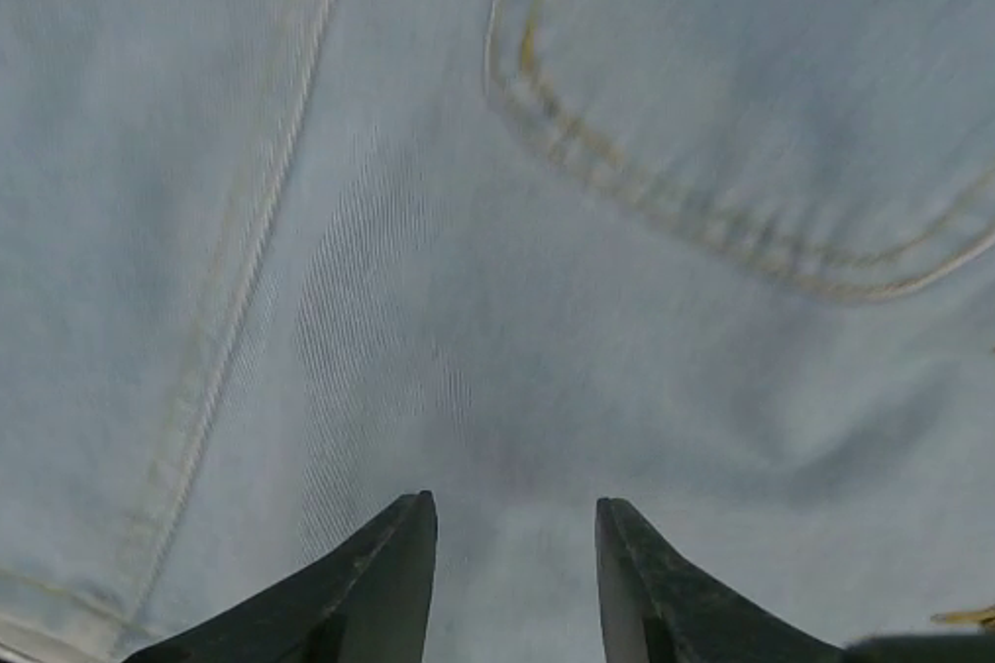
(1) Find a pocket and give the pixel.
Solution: column 793, row 122
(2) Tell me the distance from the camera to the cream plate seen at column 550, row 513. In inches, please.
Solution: I can't see the cream plate here.
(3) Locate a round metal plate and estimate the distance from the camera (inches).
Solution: I can't answer that: there isn't a round metal plate in the photo.
